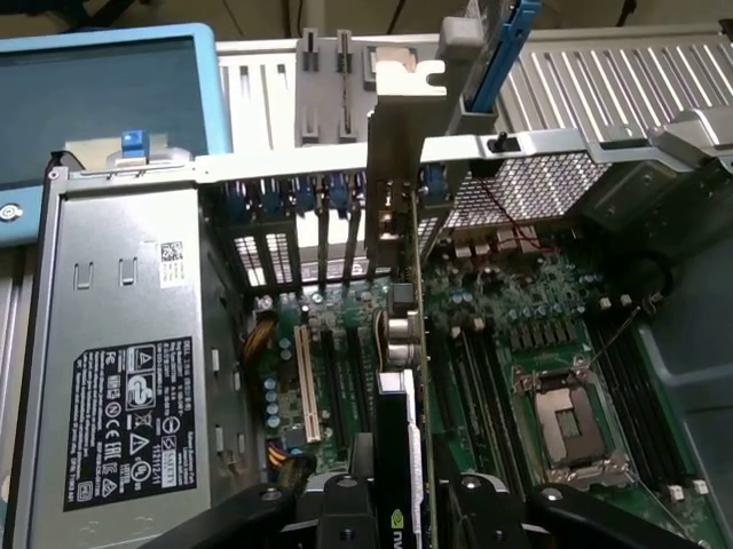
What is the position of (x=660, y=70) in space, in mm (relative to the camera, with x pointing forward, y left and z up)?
(555, -367, 261)

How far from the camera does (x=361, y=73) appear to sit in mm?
489

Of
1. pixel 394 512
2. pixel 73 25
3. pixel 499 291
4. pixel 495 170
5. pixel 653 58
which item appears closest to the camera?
pixel 394 512

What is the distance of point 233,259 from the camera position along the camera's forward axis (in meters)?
0.307

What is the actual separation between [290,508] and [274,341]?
0.878ft

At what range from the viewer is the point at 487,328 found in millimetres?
371

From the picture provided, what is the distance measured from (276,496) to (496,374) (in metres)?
0.296

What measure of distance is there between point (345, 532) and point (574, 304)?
364mm

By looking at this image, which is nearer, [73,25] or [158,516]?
[158,516]

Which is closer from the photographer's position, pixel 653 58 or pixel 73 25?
pixel 653 58

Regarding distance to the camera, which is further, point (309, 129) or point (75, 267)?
point (309, 129)

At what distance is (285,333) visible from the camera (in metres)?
0.359

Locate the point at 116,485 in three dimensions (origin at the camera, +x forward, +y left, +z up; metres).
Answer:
(0.179, 0.100, -0.083)

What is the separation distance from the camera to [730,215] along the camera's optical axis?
0.294 meters

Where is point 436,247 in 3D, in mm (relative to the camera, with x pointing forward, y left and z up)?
(386, -61, 27)

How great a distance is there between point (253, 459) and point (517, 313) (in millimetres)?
239

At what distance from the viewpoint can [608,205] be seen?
13.76 inches

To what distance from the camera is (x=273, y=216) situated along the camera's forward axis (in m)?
0.274

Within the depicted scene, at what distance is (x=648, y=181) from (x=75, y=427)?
36.3 centimetres

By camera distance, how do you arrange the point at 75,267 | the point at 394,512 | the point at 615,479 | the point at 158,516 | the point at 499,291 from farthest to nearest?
the point at 499,291
the point at 615,479
the point at 75,267
the point at 158,516
the point at 394,512

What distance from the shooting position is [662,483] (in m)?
0.332

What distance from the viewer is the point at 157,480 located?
0.181 metres

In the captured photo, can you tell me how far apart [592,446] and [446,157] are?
0.833 feet
